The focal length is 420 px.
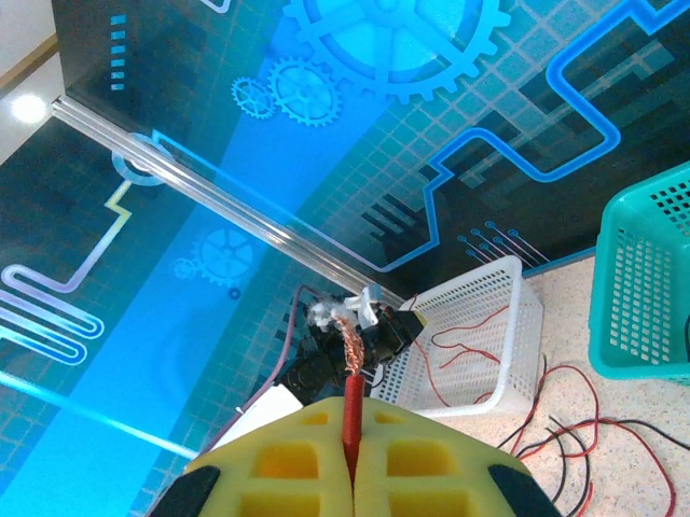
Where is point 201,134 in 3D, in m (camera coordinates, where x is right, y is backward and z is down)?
(-0.287, -0.831, -0.255)

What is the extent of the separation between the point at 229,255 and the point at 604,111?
2.481 ft

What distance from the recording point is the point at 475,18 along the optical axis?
1.578ft

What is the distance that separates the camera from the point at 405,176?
73.1 cm

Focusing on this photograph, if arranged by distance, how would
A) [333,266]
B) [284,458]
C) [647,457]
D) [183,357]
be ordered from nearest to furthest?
[284,458], [647,457], [183,357], [333,266]

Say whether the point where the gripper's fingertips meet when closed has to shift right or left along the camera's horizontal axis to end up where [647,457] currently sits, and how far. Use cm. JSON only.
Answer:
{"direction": "right", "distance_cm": 32.8}

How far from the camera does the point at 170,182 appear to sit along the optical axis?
942 millimetres

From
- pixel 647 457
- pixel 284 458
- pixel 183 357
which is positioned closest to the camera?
pixel 284 458

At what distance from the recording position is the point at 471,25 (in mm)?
488

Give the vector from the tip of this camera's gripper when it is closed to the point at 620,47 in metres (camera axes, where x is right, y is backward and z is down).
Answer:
(0.295, -0.359, -0.267)

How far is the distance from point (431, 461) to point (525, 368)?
60.8 centimetres

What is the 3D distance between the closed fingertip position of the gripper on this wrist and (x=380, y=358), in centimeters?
58.9

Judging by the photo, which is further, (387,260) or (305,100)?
(387,260)

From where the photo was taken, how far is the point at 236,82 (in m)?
0.690

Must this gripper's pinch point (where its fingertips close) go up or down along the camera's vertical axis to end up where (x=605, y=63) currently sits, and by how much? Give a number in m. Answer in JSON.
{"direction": "up", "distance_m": 0.260}

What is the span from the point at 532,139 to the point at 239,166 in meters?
0.562

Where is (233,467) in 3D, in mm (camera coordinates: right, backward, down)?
(-17, -63, 31)

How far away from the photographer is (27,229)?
0.792 meters

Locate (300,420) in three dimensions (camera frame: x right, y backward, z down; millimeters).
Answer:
(-9, -79, 29)

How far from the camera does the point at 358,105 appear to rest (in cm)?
64.3

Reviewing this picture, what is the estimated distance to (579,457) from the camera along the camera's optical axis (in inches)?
20.52

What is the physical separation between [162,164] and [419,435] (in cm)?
98.8

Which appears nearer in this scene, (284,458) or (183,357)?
(284,458)

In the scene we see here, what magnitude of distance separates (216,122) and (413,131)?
14.91 inches

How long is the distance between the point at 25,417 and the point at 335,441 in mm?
874

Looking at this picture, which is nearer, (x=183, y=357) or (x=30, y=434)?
(x=30, y=434)

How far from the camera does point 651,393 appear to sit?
0.488 m
